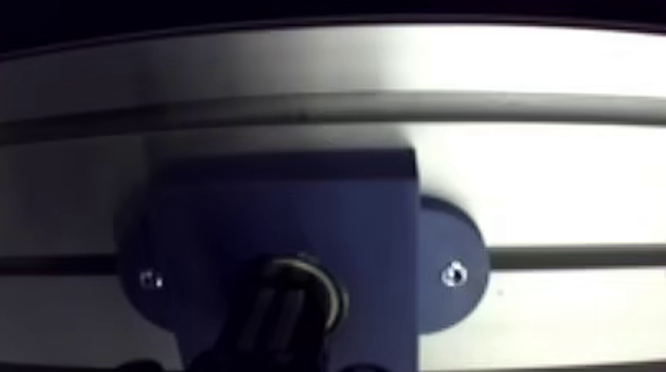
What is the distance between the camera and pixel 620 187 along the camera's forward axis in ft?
0.597

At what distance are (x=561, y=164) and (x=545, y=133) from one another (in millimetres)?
11

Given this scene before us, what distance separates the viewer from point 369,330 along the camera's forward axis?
0.178m

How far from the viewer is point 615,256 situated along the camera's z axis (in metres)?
0.196

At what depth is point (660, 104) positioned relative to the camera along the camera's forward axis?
0.177 meters

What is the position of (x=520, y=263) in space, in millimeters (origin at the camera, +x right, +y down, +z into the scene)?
(61, 25, 198)

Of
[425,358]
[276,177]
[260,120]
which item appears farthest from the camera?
[425,358]

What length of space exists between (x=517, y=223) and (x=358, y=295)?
5.6cm

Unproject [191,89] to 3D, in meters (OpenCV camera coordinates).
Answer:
(-0.042, -0.029, 0.181)

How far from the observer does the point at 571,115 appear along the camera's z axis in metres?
0.180

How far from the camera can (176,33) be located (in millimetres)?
177

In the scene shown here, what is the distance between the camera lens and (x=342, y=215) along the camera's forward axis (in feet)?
0.548

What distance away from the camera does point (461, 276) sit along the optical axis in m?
0.188

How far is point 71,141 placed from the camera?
7.51 inches

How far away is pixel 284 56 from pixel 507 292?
0.340 ft

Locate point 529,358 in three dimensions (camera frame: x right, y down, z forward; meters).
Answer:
(0.069, 0.060, 0.208)

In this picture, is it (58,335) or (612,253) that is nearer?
(612,253)

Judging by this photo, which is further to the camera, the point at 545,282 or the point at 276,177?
the point at 545,282

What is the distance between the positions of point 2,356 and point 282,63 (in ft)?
0.555

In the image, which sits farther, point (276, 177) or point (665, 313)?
point (665, 313)

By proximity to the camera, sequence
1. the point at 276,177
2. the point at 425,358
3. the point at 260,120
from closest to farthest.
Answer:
1. the point at 276,177
2. the point at 260,120
3. the point at 425,358

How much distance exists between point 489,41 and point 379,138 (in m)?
0.042

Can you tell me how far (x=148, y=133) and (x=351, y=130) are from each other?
0.063 m
